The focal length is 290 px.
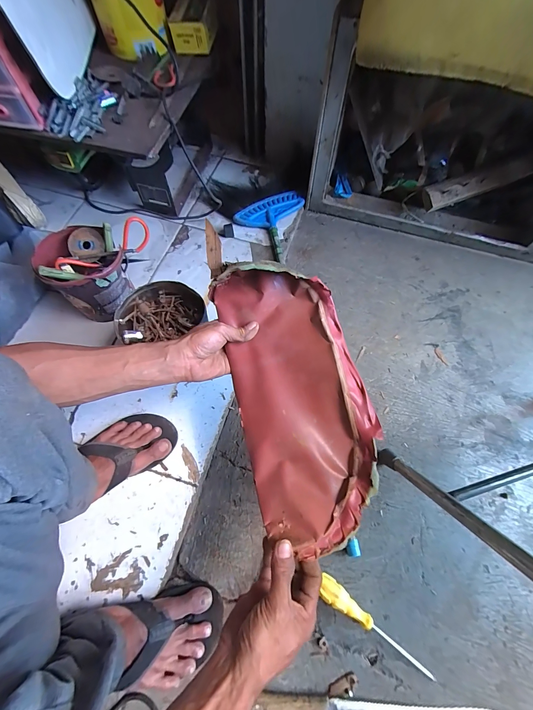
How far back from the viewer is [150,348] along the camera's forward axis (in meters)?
0.389

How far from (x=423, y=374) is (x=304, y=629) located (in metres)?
0.522

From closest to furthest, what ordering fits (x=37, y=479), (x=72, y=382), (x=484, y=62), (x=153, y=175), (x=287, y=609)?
(x=37, y=479) < (x=287, y=609) < (x=72, y=382) < (x=484, y=62) < (x=153, y=175)

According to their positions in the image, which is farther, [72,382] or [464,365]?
[464,365]

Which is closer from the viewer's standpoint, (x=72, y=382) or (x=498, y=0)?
(x=72, y=382)

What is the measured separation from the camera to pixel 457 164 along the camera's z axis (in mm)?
764

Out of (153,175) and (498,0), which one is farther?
(153,175)

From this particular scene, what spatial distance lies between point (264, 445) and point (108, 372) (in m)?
0.228

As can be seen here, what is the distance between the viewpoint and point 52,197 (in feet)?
2.637

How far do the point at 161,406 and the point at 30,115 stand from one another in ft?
1.905

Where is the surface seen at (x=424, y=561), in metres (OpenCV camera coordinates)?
(0.276, 0.362, 0.509)

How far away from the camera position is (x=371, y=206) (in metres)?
0.835

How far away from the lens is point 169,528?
0.519m

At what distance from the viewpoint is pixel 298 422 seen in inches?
15.99

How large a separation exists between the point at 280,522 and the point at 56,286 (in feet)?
1.821

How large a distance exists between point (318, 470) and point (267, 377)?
0.144m

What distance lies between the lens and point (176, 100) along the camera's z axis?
598 millimetres

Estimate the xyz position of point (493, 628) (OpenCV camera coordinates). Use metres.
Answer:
(0.366, 0.443, 0.471)

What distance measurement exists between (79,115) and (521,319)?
3.437ft

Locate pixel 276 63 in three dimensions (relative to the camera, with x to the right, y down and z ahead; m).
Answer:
(0.026, -0.737, 0.735)

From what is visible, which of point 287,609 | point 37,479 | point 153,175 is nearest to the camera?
point 37,479

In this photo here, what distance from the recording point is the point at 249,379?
0.430 metres

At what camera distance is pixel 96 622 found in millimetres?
387
